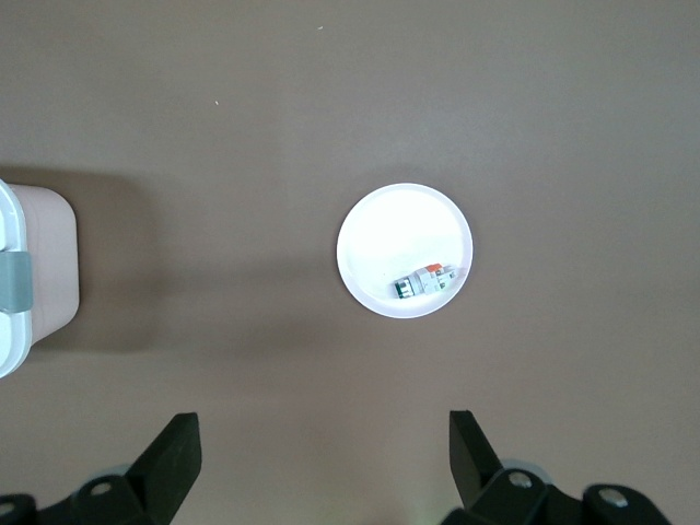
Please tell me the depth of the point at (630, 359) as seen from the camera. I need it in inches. ~24.4in.
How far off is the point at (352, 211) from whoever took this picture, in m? ~0.570m.
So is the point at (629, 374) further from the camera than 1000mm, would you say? No.
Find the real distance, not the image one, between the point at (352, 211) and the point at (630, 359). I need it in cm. ~46.3cm.
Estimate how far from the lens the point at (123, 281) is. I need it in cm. ~59.5cm.
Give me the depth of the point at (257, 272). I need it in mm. ~595mm.
